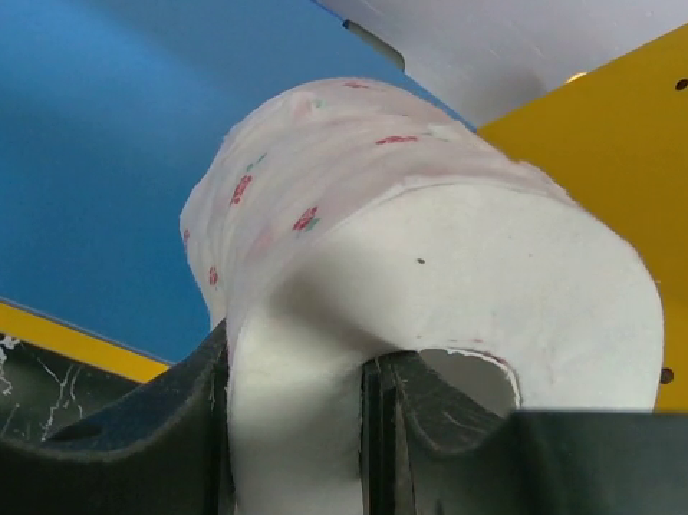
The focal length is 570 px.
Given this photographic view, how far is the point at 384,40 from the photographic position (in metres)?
0.485

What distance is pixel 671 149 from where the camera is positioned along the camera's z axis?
0.222 m

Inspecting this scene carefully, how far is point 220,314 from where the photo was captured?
0.136m

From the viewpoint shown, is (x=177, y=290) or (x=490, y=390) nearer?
(x=490, y=390)

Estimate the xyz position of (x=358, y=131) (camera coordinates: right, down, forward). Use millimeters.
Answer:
(3, -28, 128)

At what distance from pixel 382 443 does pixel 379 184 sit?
0.043 meters

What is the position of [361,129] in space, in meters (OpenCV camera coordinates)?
(0.004, -0.029, 0.128)

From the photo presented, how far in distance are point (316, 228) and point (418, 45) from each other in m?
0.429

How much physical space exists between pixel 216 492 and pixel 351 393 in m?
0.032

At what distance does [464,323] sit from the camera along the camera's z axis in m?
0.110

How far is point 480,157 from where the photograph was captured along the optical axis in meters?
0.110

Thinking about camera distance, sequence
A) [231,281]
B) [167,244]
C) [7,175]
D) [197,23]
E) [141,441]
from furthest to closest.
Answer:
[197,23] → [167,244] → [7,175] → [231,281] → [141,441]

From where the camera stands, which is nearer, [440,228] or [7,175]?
[440,228]

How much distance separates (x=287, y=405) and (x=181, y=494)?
4.0cm

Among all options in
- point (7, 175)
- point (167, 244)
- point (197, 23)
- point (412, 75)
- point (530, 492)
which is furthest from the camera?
point (412, 75)

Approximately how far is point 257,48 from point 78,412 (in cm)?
23.1

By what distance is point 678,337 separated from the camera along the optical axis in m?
0.188

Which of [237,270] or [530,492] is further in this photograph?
[237,270]

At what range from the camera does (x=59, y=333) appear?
1.052 ft

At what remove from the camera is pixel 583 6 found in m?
0.420

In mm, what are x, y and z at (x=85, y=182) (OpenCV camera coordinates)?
(-101, -29, 220)

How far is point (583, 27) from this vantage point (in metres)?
0.436

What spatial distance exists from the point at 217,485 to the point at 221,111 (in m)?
0.202
